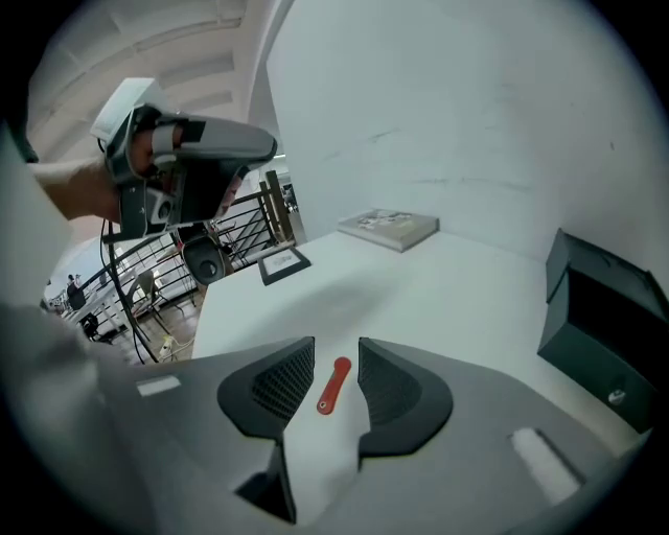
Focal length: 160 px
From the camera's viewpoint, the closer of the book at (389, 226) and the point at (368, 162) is the book at (389, 226).
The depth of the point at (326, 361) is 16 centimetres.
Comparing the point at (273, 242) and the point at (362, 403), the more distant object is the point at (273, 242).
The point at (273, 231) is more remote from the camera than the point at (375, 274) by 241 centimetres.
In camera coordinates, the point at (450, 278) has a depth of 23 centimetres.
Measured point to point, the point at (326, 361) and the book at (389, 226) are 33 centimetres apart.
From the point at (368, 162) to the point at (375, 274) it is 43 centimetres.
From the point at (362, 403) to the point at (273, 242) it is 293 centimetres.
